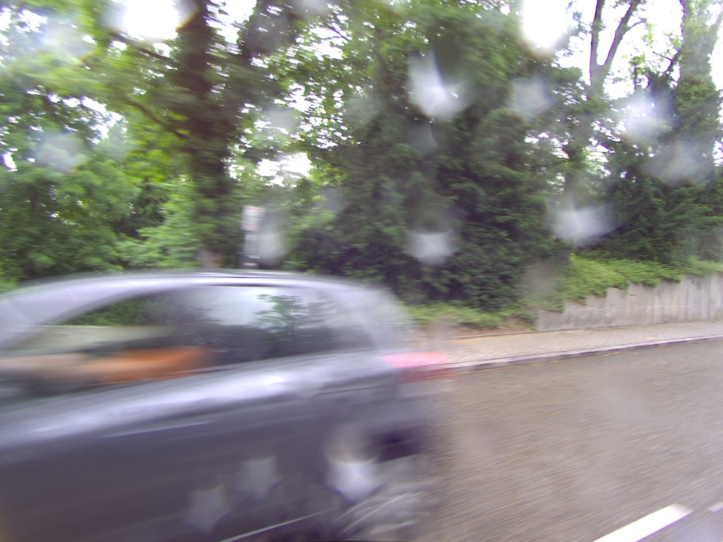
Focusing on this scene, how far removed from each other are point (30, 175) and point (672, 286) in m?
24.8

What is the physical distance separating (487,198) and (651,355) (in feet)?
16.0

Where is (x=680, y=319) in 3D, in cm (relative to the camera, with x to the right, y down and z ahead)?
(1056, 155, 1484)

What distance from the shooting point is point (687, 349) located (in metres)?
9.53

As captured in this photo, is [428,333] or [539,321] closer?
[428,333]

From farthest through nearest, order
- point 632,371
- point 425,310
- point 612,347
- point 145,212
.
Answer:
point 145,212, point 612,347, point 632,371, point 425,310

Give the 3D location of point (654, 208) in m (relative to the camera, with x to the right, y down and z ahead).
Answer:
(9.59, -1.95, 14.68)

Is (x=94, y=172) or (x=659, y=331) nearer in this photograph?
(x=659, y=331)

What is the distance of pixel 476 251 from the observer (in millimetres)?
11267

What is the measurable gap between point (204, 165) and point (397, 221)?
414 centimetres

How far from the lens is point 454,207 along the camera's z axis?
11302mm

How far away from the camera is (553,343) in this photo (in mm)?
9191

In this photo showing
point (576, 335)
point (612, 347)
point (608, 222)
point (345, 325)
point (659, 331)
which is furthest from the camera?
point (608, 222)

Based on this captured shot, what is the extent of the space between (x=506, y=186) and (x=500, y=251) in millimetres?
1630

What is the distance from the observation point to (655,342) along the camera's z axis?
1052 centimetres

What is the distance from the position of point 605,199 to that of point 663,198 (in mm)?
1794

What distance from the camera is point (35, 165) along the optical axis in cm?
1806

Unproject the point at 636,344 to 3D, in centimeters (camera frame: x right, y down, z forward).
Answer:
(615, 159, 1002)

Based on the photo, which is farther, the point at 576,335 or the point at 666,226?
the point at 666,226

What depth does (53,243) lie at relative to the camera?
67.7 ft

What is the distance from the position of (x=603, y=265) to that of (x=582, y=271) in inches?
47.3

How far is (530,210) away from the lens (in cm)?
1284

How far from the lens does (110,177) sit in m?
21.0
